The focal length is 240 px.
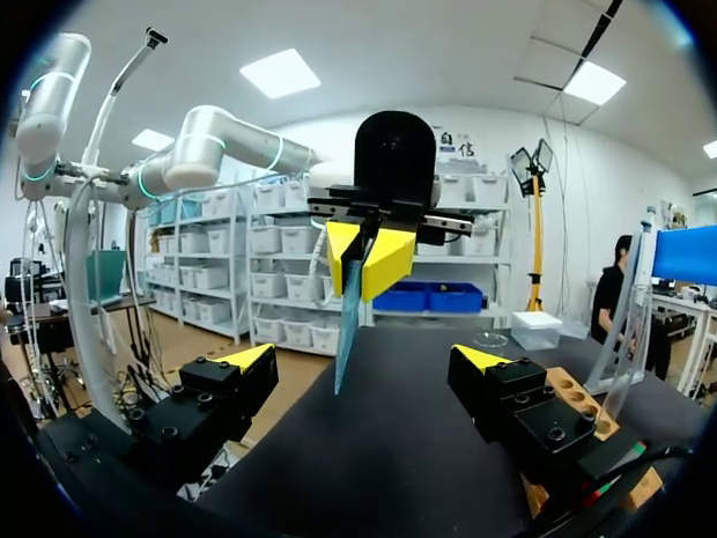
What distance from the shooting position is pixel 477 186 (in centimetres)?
168.1

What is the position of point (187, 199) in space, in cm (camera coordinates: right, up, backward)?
(-237.9, 94.1, -269.2)

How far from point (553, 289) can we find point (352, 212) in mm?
2652

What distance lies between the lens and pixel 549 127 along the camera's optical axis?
181.3cm

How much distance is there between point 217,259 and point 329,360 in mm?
1952

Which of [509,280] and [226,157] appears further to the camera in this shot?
[226,157]

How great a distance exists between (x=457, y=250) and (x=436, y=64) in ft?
5.517

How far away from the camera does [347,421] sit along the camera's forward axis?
28.5 cm

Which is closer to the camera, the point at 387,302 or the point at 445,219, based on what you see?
the point at 445,219

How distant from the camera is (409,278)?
2.377 m

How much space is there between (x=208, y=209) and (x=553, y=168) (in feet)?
12.792

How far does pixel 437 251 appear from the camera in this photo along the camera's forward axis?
5.907ft

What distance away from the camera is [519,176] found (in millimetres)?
1715

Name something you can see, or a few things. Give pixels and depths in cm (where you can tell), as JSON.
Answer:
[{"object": "small clear beaker", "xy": [488, 339]}, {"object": "stand", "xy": [697, 253]}, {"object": "black table", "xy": [382, 468], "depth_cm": 19.7}, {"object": "wooden rack", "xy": [581, 398]}]

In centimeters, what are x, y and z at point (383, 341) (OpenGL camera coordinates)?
(6.3, -18.6, -60.3)

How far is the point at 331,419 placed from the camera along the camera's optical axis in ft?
0.951

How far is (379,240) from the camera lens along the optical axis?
0.121m

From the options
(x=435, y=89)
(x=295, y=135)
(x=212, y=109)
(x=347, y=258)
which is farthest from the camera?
(x=295, y=135)
